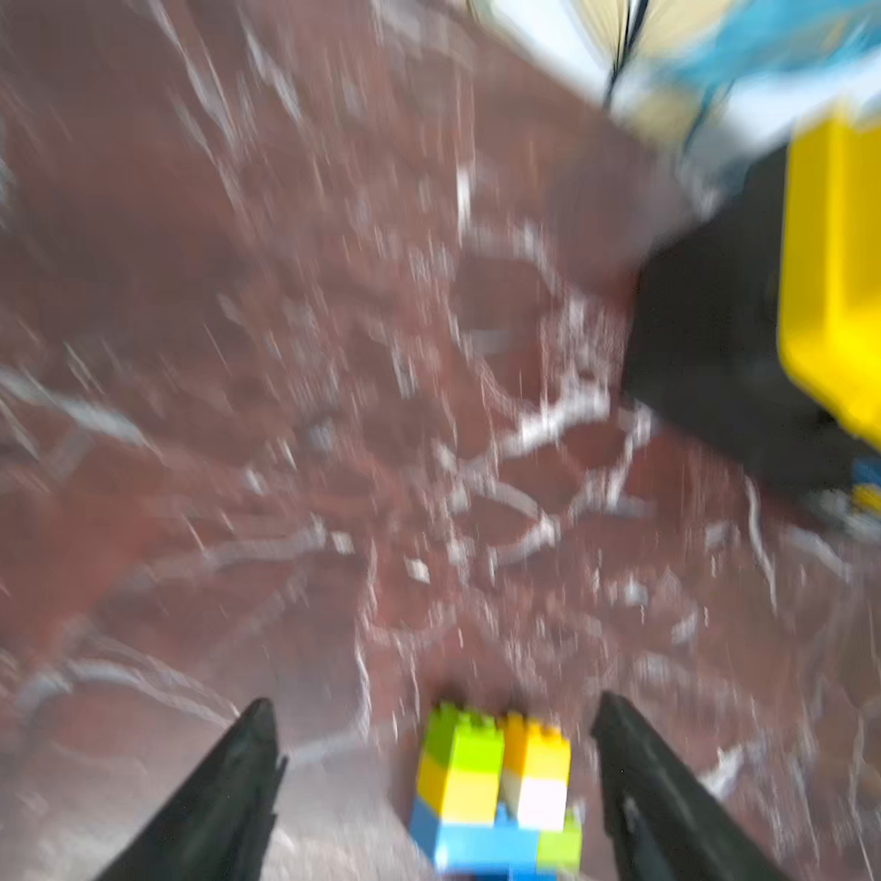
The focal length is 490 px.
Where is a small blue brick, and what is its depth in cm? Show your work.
Pixel: (460, 846)
Edges: (410, 833), (537, 845)
Size in the image = sqrt((537 - 410)**2 + (845 - 833)**2) = 128 px
True size ~ 7.1 cm
Distance from the camera = focal length * true size / size in the image = 490 * 7.1 / 128 = 27.2 cm
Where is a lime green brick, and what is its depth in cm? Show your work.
Pixel: (465, 744)
Edges: (427, 731), (503, 747)
Size in the image = sqrt((503 - 427)**2 + (747 - 731)**2) = 78 px
True size ~ 4.2 cm
Distance from the camera = focal length * true size / size in the image = 490 * 4.2 / 78 = 26.4 cm
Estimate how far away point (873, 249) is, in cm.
25.8
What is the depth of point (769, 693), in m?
0.44
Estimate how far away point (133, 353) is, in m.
0.24
